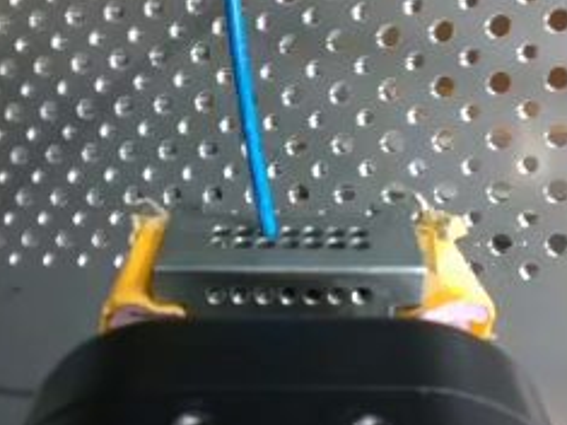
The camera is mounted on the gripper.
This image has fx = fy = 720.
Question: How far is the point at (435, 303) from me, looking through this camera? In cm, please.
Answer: 11 cm

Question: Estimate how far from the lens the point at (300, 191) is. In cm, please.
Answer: 31 cm

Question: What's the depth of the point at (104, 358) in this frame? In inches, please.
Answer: 3 in

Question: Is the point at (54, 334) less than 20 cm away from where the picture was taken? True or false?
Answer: false

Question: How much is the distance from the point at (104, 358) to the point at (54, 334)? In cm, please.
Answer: 30 cm

